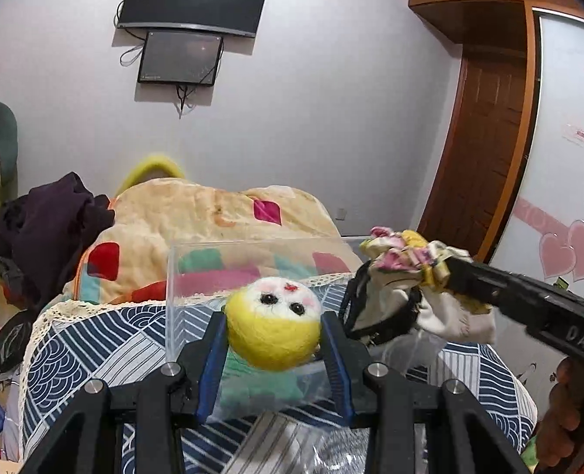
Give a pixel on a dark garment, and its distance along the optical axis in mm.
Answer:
[54,219], 415 mm

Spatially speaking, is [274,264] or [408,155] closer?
[274,264]

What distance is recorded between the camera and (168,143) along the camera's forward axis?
4.161ft

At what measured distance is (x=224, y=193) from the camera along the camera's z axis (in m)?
0.77

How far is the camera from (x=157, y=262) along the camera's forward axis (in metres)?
0.52

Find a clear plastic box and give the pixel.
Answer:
(188, 267)

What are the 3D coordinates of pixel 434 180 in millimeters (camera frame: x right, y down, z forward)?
(1292, -520, 2136)

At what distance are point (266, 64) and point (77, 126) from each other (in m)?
1.08

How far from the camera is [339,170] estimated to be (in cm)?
179.3

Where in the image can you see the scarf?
[410, 249]

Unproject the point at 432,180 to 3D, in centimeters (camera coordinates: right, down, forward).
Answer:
(128.1, -52.3, 215.9)

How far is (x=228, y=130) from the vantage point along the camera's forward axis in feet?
4.51

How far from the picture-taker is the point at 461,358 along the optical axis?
253 mm

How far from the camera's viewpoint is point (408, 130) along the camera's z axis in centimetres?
187.4

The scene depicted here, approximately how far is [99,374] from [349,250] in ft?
1.04

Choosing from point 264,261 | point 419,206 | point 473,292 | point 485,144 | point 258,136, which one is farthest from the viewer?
point 419,206

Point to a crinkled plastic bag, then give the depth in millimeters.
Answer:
(336,466), 147 millimeters

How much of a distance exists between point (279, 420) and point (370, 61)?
1.95 metres

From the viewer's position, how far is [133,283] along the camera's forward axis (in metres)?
0.47

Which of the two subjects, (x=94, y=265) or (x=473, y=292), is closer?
(x=473, y=292)

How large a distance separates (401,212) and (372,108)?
0.99 meters
